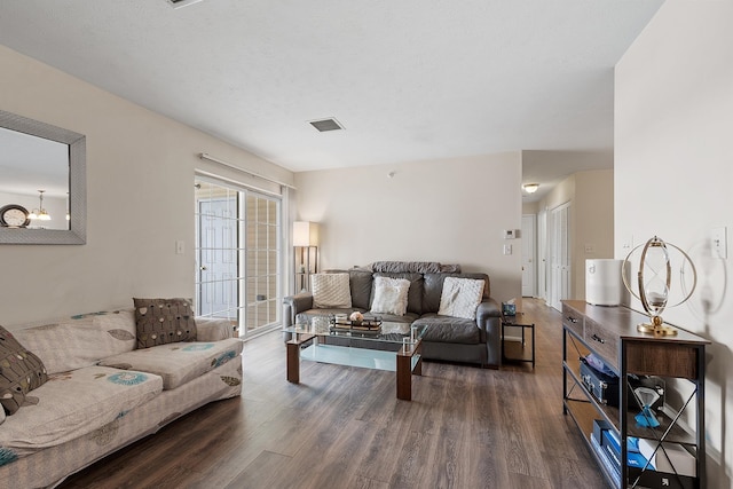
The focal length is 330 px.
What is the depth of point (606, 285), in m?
1.957
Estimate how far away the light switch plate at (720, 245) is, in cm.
129.6
